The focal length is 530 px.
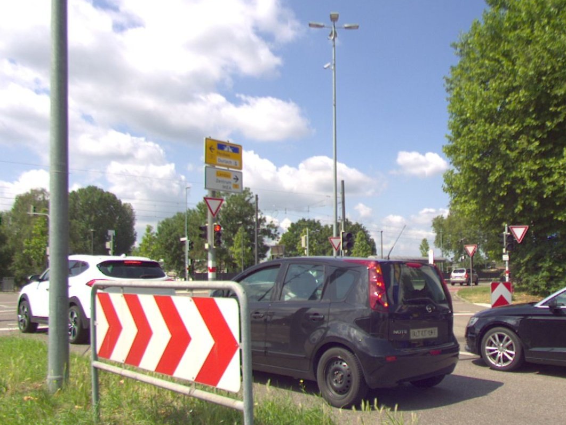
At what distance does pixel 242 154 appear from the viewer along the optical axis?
21235 millimetres

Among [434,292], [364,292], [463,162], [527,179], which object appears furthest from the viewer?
[463,162]

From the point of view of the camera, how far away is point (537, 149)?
973 inches

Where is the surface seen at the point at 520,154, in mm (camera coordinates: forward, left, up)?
(24909, -11593, 2800)

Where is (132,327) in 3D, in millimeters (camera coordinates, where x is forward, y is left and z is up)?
(10753, 2891, -2190)

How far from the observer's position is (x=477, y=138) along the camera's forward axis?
2542 cm

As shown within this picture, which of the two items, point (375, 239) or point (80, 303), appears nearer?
point (375, 239)

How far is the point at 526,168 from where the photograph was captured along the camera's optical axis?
24.4 m

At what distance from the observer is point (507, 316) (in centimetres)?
709

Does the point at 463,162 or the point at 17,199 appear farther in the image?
the point at 17,199

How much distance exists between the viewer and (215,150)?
20.5m

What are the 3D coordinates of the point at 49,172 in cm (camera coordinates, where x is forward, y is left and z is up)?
(591, 236, 38)

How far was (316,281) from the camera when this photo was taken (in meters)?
5.60

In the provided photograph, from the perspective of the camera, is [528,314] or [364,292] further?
[528,314]

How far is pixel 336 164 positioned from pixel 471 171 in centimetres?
694

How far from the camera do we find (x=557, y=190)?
2502 cm

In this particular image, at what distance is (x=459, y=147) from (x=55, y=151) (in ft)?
77.2

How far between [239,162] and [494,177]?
490 inches

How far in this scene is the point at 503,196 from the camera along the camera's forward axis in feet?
92.6

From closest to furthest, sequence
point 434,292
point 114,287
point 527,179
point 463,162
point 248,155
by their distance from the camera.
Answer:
point 434,292 → point 114,287 → point 248,155 → point 527,179 → point 463,162

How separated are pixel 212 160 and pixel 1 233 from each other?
73.4 m

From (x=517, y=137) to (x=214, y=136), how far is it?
1508 centimetres

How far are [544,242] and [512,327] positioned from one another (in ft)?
70.4
